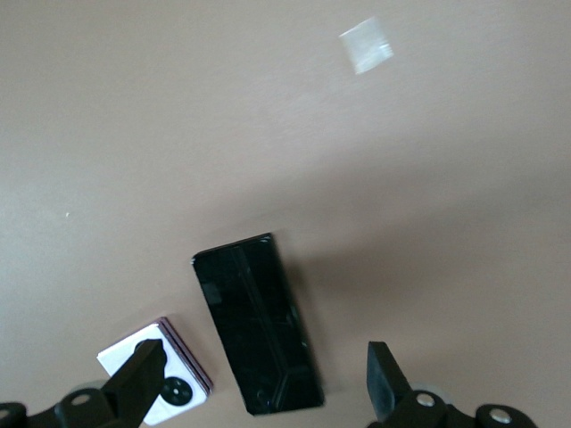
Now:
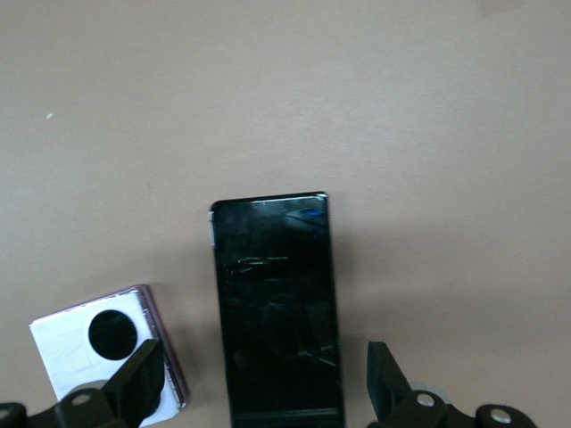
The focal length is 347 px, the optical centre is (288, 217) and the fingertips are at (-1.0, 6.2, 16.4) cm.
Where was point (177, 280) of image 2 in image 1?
[186, 310]
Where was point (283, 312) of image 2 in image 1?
[260, 323]
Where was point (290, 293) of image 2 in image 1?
[262, 310]
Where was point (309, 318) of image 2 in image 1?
[278, 325]
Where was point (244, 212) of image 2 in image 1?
[215, 260]
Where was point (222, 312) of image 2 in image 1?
[218, 329]
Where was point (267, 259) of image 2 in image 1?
[239, 289]
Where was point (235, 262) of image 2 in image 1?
[218, 295]
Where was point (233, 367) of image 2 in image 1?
[234, 364]
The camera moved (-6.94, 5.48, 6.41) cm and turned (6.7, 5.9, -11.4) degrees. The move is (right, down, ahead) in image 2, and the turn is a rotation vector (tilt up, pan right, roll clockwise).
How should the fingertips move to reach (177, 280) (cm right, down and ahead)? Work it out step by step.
Match in image 1: (186, 310)
Lens distortion: small
Without the rotation = (186, 310) rotated by (-6.7, -5.9, 11.4) degrees = (119, 332)
Parallax in x = 119 - 177 = -58 px
Pixels from centre = 119 - 288 = -169 px
Depth = (focal length * move right - pixels from centre * move ahead) / parallax = (347 * (-6.94) - (-169) * 6.41) / (-58) = (-2408.18 - (-1083.29)) / (-58) = -1324.89 / (-58) = 22.8 cm
Right of the camera = (x - centre x) * depth / focal length = (177 - 288) * 22.8 / 347 = -7.3 cm
Down from the camera = (y - centre y) * depth / focal length = (280 - 217) * 22.8 / 347 = 4.1 cm
Offset = (right, down, depth) - fingertips = (-7.3, 4.1, 22.8) - (-1.0, 6.2, 16.4) = (-6.3, -2.1, 6.4) cm
Would closing now pinch that exact spot? no
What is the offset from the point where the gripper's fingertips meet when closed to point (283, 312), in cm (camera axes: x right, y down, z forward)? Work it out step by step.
Match in image 1: (260, 323)
Lens distortion: small
Without the rotation = (260, 323) rotated by (-6.7, -5.9, 11.4) degrees = (196, 359)
Parallax in x = 196 - 283 = -87 px
Pixels from centre = 196 - 288 = -92 px
Depth = (focal length * move right - pixels from centre * move ahead) / parallax = (347 * (-6.94) - (-92) * 6.41) / (-87) = (-2408.18 - (-589.72)) / (-87) = -1818.46 / (-87) = 20.9 cm
Right of the camera = (x - centre x) * depth / focal length = (283 - 288) * 20.9 / 347 = -0.3 cm
Down from the camera = (y - centre y) * depth / focal length = (312 - 217) * 20.9 / 347 = 5.7 cm
Offset = (right, down, depth) - fingertips = (-0.3, 5.7, 20.9) - (-1.0, 6.2, 16.4) = (0.7, -0.5, 4.5) cm
Would closing now pinch that exact spot? no
